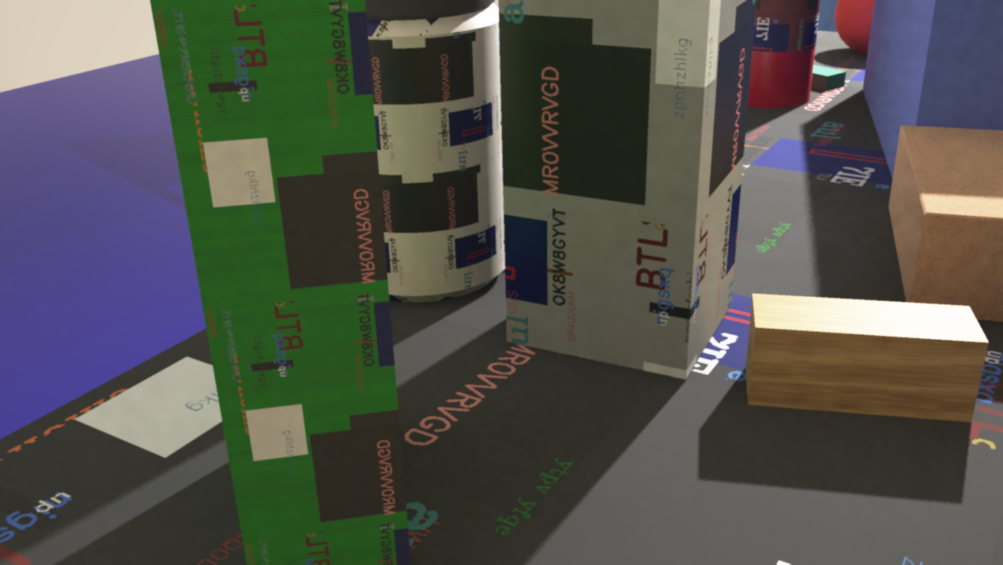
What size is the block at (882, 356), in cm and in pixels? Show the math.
True size ≈ 7.6 cm
Edges: (747, 346), (983, 365)
Apparent size = sqrt((983 - 747)^2 + (365 - 346)^2) = 237 px
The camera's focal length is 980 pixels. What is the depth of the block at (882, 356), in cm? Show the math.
Depth = focal length * true size / apparent size = 980 * 7.6 / 237 = 31.4 cm
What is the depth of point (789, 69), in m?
0.69
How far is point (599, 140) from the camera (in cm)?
33.9
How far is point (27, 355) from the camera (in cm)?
223.8
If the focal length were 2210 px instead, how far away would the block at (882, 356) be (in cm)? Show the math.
Depth = focal length * true size / apparent size = 2210 * 7.6 / 237 = 70.9 cm
